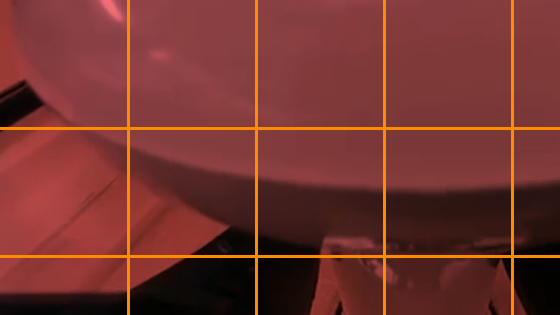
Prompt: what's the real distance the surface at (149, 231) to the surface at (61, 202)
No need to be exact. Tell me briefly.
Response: Between the surface at (149, 231) and the surface at (61, 202), the distance is 0.07 m.

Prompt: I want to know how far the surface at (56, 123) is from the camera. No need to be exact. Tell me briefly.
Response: Looking through the camera, the surface at (56, 123) is about 0.41 m away.

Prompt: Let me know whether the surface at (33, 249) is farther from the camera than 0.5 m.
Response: no

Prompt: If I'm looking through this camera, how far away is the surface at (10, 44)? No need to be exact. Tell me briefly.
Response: The surface at (10, 44) sits 0.60 m from the camera.

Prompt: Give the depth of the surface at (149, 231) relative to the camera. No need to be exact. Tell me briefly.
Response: The distance from the camera to the surface at (149, 231) is 0.29 m.

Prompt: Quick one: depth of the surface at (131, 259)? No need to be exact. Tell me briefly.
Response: The distance between the lens and the surface at (131, 259) is 0.27 m.

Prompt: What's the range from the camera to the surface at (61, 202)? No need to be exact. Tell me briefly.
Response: Seen from the camera, the surface at (61, 202) lies at a depth of 0.33 m.

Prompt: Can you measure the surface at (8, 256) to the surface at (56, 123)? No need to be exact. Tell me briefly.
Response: The surface at (56, 123) lies at a distance from the surface at (8, 256) of about 0.15 m.

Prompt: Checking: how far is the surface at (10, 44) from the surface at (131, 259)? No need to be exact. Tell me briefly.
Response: Going straight from the surface at (10, 44) to the surface at (131, 259) covers 0.44 m.

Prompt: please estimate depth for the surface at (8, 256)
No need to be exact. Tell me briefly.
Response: The range from the camera to the surface at (8, 256) is 0.29 m.

